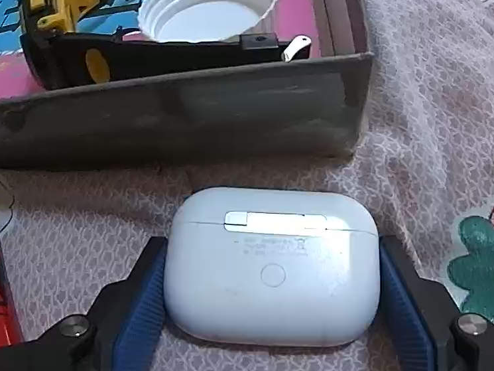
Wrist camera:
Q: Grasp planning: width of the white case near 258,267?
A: 5.5 cm
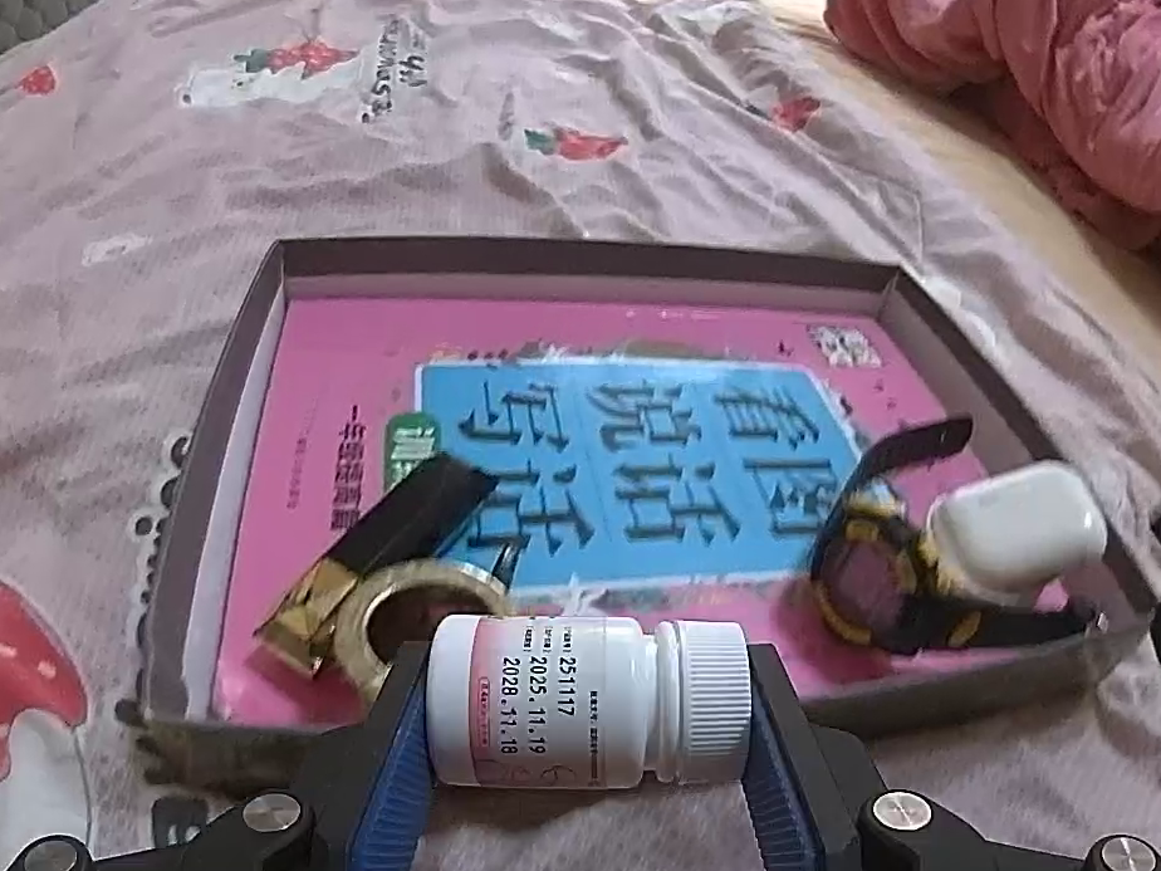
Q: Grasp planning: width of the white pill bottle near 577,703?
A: 2.4 cm
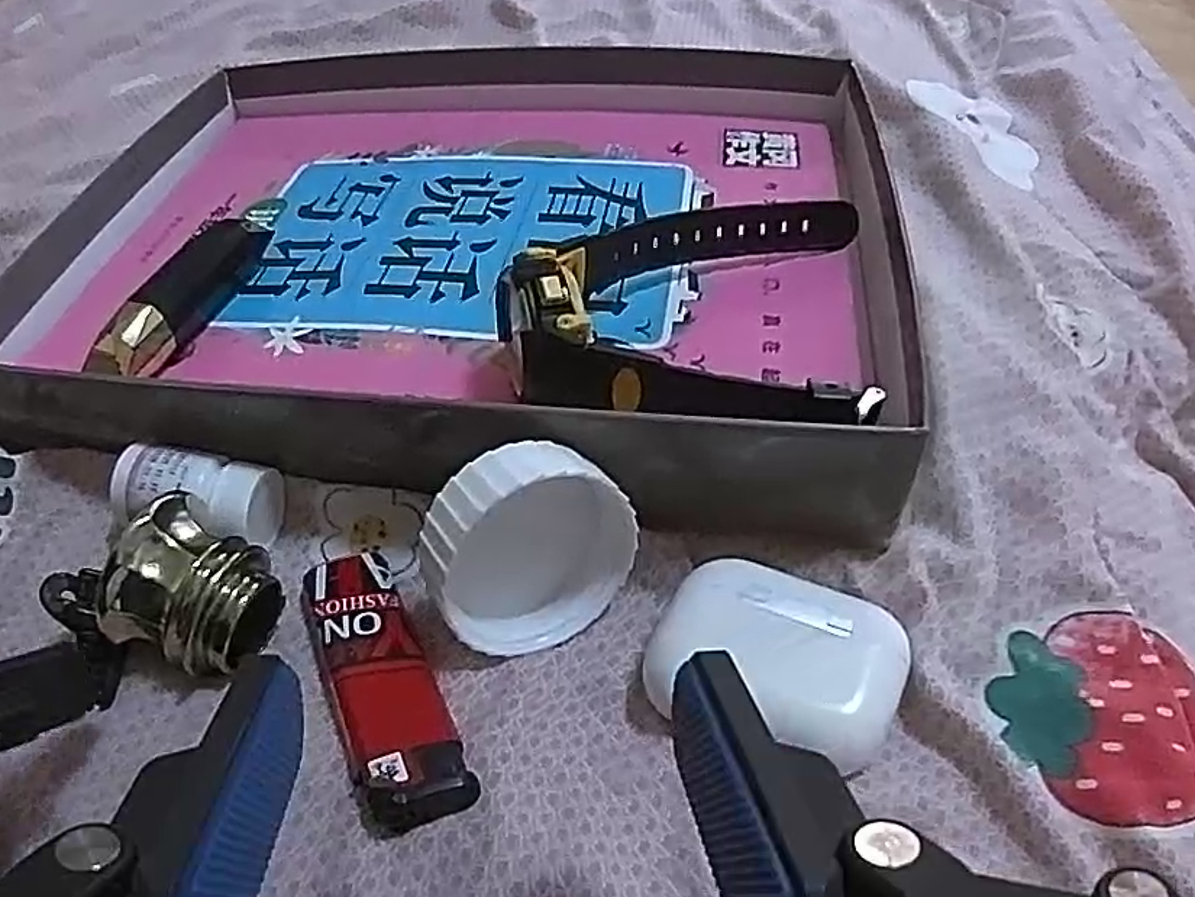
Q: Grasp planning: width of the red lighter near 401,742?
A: 2.3 cm
